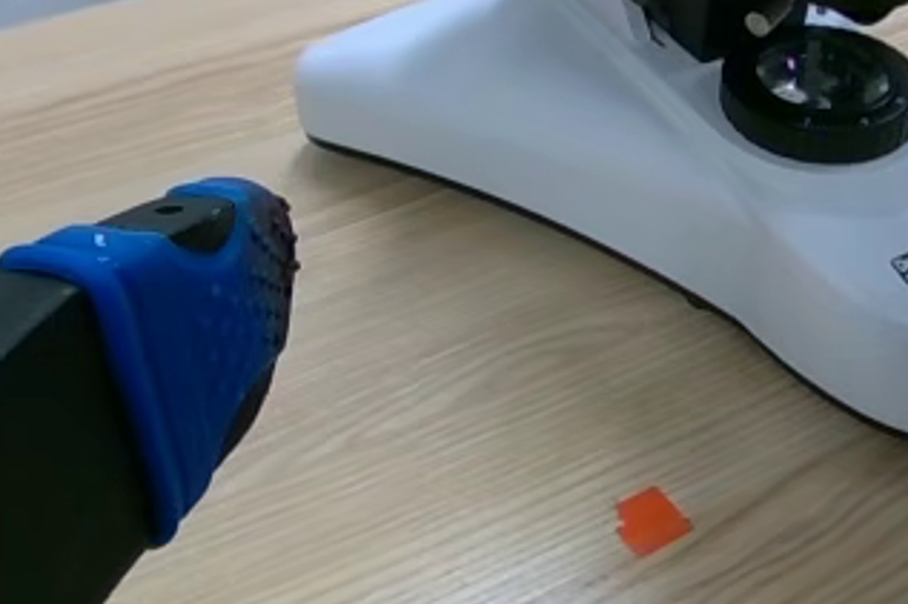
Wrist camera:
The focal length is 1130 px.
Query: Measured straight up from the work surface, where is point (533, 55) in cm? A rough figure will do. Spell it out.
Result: six centimetres
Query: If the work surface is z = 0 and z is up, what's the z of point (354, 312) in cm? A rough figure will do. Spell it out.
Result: zero centimetres
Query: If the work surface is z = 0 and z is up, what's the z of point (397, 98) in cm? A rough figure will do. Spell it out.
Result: four centimetres
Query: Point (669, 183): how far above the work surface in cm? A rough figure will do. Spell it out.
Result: six centimetres
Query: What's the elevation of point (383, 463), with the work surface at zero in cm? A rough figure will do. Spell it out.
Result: zero centimetres
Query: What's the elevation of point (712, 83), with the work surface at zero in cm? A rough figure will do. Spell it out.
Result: eight centimetres
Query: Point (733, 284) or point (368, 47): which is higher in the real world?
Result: point (368, 47)
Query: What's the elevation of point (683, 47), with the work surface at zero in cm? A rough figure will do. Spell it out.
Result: eight centimetres
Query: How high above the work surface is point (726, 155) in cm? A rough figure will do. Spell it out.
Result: seven centimetres
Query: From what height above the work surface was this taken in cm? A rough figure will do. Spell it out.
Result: twenty-eight centimetres
